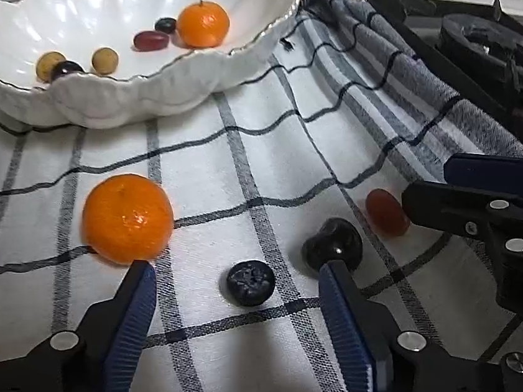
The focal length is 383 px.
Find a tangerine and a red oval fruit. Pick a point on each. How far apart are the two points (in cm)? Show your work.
Tangerine: at (128, 218), depth ≈ 16.5 cm
Red oval fruit: at (386, 212), depth ≈ 19.1 cm
Offset in the image plane ≈ 12.8 cm
Depth offset = 19.1 − 16.5 = 2.6 cm
Straight-line distance = √(offset in the image plane² + depth offset²) = √(12.8² + 2.6²) = 13.1 cm
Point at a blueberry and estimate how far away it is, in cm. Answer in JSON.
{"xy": [250, 281], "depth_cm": 16.4}
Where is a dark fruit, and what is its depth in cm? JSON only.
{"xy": [332, 240], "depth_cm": 16.7}
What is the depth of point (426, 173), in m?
0.20
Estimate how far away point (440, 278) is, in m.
0.17
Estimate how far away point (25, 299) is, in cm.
16.3
